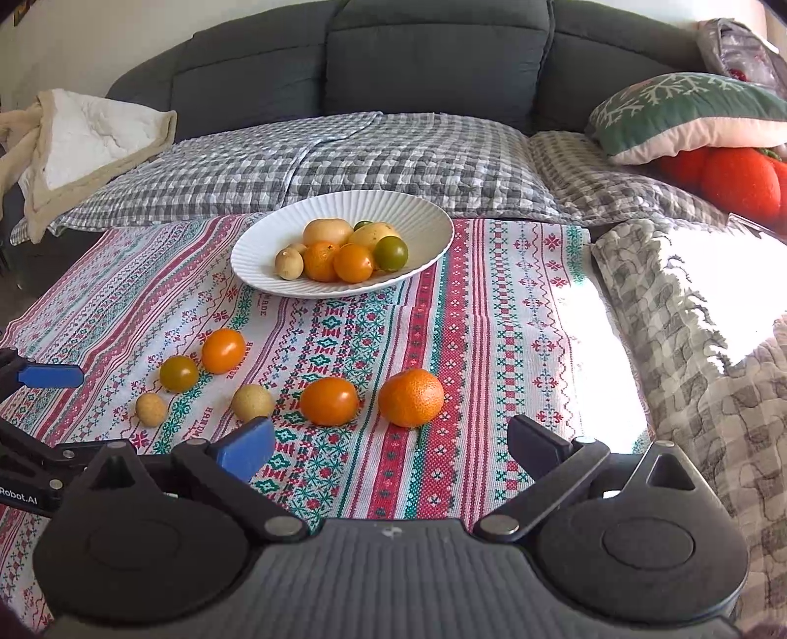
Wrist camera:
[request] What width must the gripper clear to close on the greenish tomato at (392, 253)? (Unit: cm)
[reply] 2.8 cm
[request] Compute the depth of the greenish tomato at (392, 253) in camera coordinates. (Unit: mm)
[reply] 290 mm
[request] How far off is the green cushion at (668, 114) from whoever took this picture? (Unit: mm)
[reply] 310 mm
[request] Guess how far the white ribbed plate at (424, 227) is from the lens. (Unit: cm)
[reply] 35.5 cm
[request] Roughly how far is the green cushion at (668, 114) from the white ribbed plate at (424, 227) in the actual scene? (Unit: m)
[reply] 0.382 m
